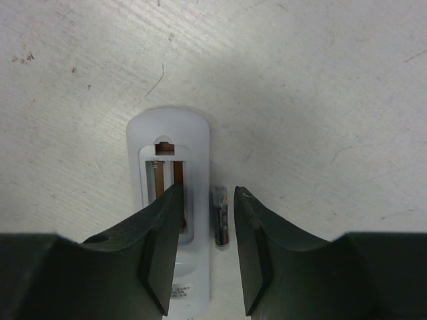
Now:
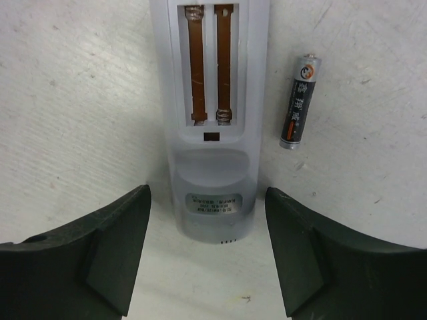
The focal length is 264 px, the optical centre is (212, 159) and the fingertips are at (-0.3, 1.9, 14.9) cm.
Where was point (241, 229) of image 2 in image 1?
[196, 310]
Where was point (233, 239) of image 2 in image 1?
[190, 318]
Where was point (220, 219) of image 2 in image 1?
[179, 303]
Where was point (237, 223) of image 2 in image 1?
[192, 305]
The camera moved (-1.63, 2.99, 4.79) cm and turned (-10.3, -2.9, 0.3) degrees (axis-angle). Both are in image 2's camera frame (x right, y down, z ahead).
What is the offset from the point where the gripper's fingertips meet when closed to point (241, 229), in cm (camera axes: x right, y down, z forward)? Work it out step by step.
Same point in image 1: (196, 310)
Lens distortion: small
Corrected for the turn = (196, 310) rotated by (10.3, 2.9, -0.3) degrees = (211, 252)
Disparity in x = 211 - 241 = -30 px
Pixels from centre = 211 - 212 = -1 px
Depth = (focal length * move right - pixels from centre * move ahead) / disparity = (264 * (-1.63) - (-1) * 4.79) / (-30) = (-430.32 - (-4.79)) / (-30) = -425.53 / (-30) = 14.2 cm
Right of the camera = (x - centre x) * depth / focal length = (241 - 212) * 14.2 / 264 = 1.6 cm
Down from the camera = (y - centre y) * depth / focal length = (229 - 159) * 14.2 / 264 = 3.8 cm
From the fingertips = (right, down, depth) - fingertips = (1.6, 3.8, 14.2) - (-0.3, 1.9, 14.9) = (1.9, 1.9, -0.7) cm
Between the fingers? yes
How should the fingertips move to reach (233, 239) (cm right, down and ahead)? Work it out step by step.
Same point in image 1: (190, 318)
Lens distortion: small
Corrected for the turn = (190, 318) rotated by (10.3, 2.9, -0.3) degrees = (205, 259)
Disparity in x = 205 - 233 = -28 px
Pixels from centre = 205 - 212 = -7 px
Depth = (focal length * move right - pixels from centre * move ahead) / disparity = (264 * (-1.63) - (-7) * 4.79) / (-28) = (-430.32 - (-33.53)) / (-28) = -396.79 / (-28) = 14.2 cm
Right of the camera = (x - centre x) * depth / focal length = (233 - 212) * 14.2 / 264 = 1.1 cm
Down from the camera = (y - centre y) * depth / focal length = (239 - 159) * 14.2 / 264 = 4.3 cm
From the fingertips = (right, down, depth) - fingertips = (1.1, 4.3, 14.2) - (-0.3, 1.9, 14.9) = (1.4, 2.4, -0.7) cm
Between the fingers? yes
